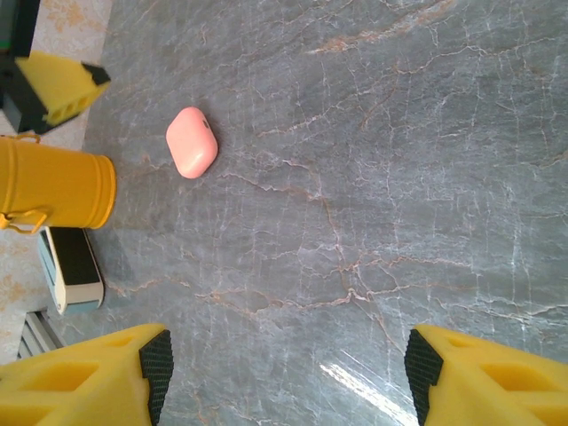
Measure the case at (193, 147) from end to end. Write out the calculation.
Physical size ≈ 5.7 cm
Endpoints: (177, 115), (205, 171)
Apparent size = √((205 − 177)² + (171 − 115)²) = 63 px
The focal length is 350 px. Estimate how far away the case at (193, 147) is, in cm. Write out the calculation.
Depth = focal length × physical size ÷ apparent size = 350 × 5.7 ÷ 63 = 31.7 cm
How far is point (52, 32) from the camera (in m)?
0.48
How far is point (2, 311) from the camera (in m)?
0.54
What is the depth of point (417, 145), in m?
0.19
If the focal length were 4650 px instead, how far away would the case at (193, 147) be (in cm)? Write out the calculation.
Depth = focal length × physical size ÷ apparent size = 4650 × 5.7 ÷ 63 = 420.7 cm
